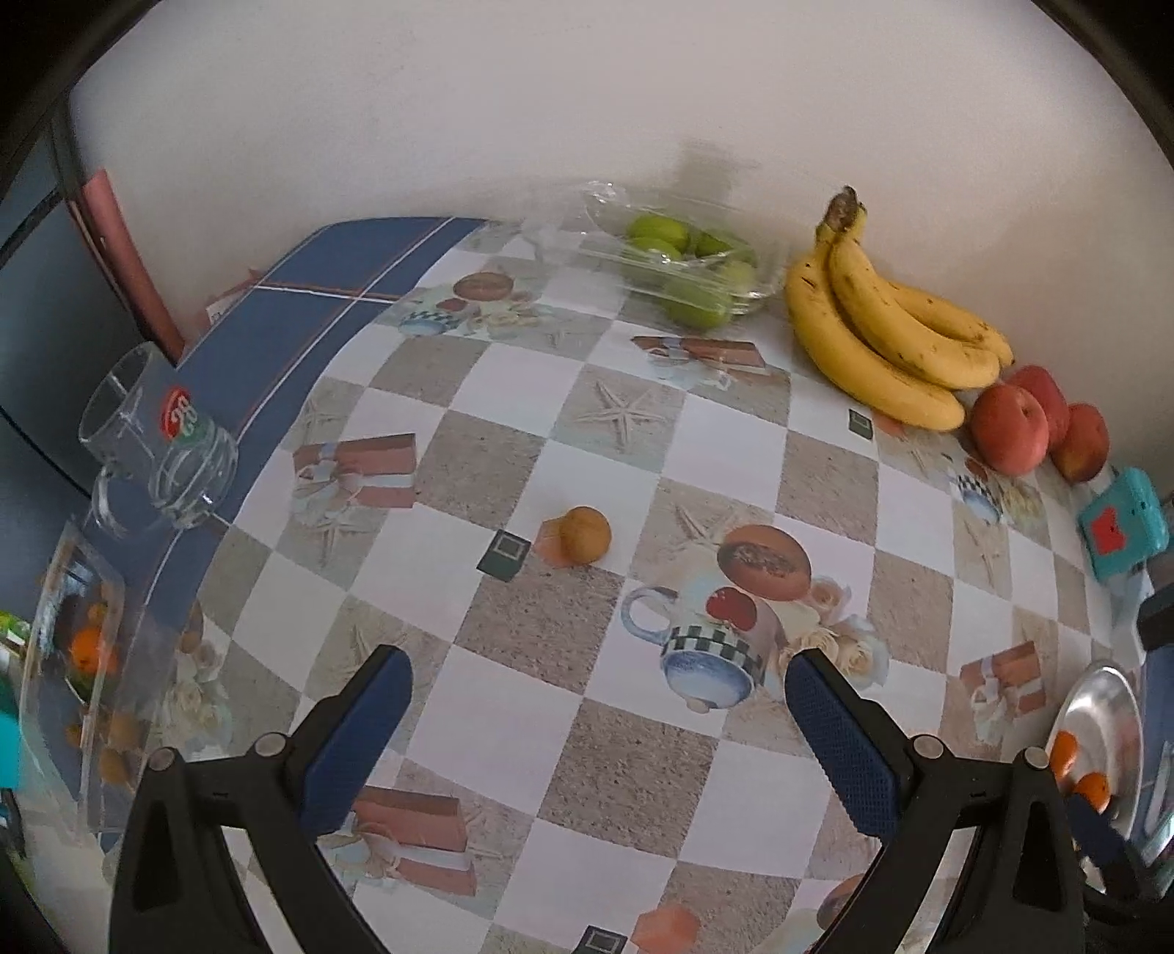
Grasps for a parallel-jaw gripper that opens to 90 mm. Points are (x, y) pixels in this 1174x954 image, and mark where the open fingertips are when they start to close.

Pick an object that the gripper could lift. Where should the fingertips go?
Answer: [[539, 543], [632, 542]]

